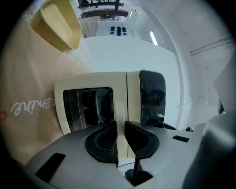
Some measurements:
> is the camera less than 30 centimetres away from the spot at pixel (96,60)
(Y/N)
N.
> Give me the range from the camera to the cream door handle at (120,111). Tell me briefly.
It's 10.2 centimetres away.
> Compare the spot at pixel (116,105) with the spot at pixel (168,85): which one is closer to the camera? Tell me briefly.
The spot at pixel (116,105), by the look of it.
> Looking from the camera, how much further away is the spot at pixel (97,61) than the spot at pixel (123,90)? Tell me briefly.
Depth difference is 40.3 centimetres.
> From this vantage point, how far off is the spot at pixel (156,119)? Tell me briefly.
Looks like 10.6 centimetres.
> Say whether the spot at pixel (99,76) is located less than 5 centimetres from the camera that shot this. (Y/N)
N.
